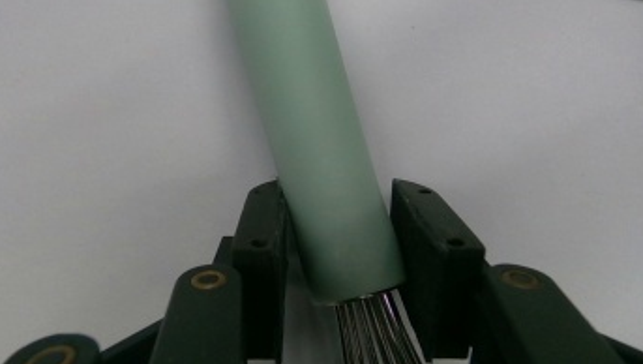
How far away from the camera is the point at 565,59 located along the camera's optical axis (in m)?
0.13

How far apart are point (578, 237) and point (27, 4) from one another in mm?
172

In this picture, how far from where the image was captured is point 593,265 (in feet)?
0.39

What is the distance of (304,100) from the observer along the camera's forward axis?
0.305 feet

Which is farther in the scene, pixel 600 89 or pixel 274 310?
pixel 600 89

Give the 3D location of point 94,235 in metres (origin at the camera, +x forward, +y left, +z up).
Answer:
(0.106, 0.061, -0.014)

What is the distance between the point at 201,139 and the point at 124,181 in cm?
2.4

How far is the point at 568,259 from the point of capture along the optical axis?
0.12 metres

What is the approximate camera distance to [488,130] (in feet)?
0.40

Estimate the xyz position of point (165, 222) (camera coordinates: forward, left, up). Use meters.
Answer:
(0.108, 0.042, -0.011)

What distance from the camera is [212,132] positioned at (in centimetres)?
11.3

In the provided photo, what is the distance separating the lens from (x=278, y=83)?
9.5 cm

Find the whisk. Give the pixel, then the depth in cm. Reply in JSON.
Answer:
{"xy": [321, 136], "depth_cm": 9.2}

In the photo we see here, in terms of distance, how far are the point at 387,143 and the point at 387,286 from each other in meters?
0.05

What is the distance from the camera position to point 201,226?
0.11 metres

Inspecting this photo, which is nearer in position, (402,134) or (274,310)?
(274,310)

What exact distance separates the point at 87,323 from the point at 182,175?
1.82 inches

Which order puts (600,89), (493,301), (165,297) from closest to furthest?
1. (493,301)
2. (165,297)
3. (600,89)
